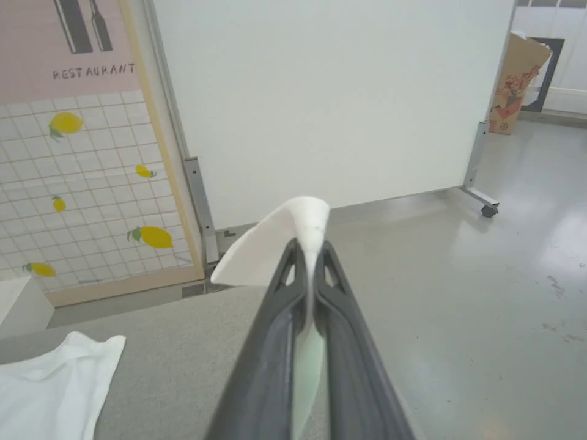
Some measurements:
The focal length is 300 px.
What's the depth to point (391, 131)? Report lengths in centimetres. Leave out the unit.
111.6
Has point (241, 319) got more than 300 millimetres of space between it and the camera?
Yep
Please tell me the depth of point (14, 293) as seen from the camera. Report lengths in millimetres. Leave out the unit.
824
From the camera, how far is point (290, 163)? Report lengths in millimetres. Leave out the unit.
1087
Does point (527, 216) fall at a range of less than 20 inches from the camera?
Nope
